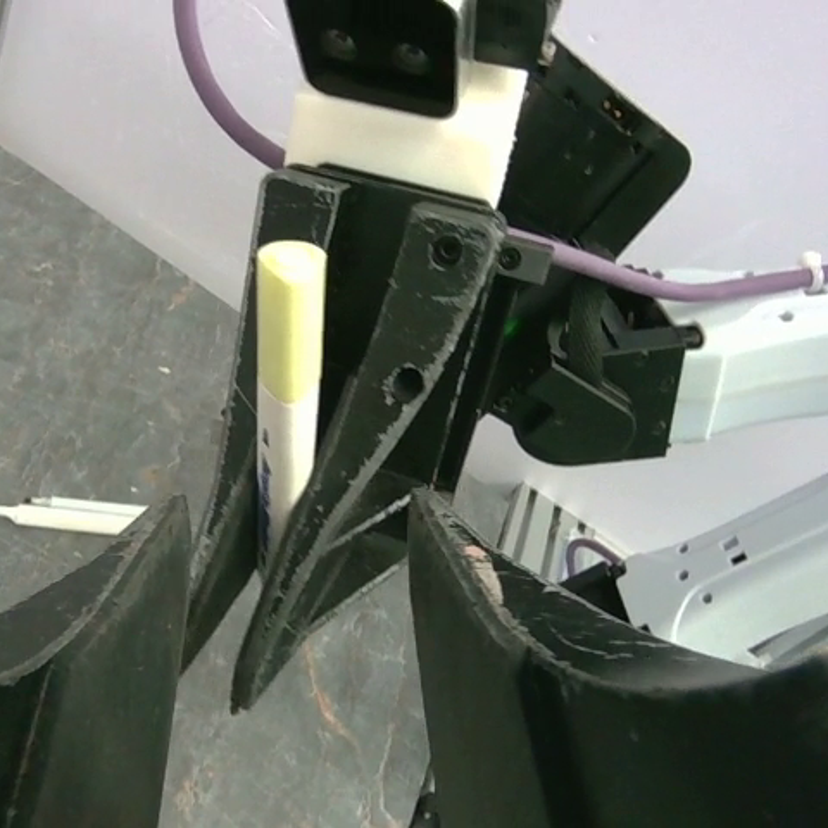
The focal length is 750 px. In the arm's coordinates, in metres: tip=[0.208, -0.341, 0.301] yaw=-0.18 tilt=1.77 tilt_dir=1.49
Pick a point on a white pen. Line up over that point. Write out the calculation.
White pen: pixel (288, 259)
Going straight down, the gripper lands at: (247, 590)
Offset right in the image ≈ -0.022 m, after correcting for the viewing angle (in raw pixels, the point is right of the landing spot)
Offset up in the image ≈ 0.013 m
Image right, in the arm's axes = (cos(yaw), sin(yaw)) = (cos(-0.18), sin(-0.18)) = (0.984, -0.179)
Image up, in the arm's axes = (-sin(yaw), cos(yaw)) = (0.179, 0.984)
Move = offset right × image right + offset up × image up = -0.022 × (0.984, -0.179) + 0.013 × (0.179, 0.984) = (-0.019, 0.017) m
Goal = tip + move = (0.208, -0.341) + (-0.019, 0.017) = (0.189, -0.324) m
Length of the move = √((-0.019)² + 0.017²) = 0.025 m
Lined up to begin with (within 0.02 m)? 0.025 ≥ 0.02, so no
